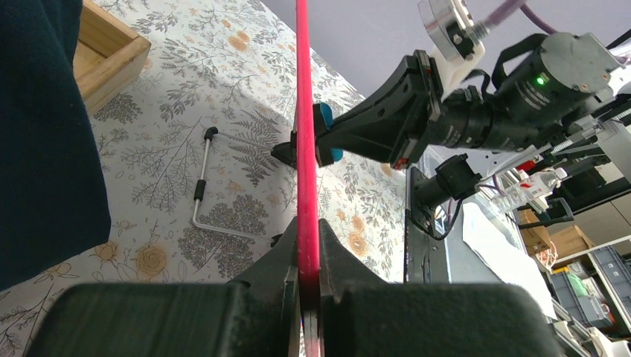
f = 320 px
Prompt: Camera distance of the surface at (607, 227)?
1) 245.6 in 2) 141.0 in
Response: 2)

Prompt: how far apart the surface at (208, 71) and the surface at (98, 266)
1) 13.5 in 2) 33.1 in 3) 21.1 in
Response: 1)

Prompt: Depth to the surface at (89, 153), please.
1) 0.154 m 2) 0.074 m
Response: 1)

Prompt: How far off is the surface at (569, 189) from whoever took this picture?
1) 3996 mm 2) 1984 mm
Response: 1)

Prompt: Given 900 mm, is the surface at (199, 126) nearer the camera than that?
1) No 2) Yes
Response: 2)

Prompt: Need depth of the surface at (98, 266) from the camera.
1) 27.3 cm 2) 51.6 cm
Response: 1)

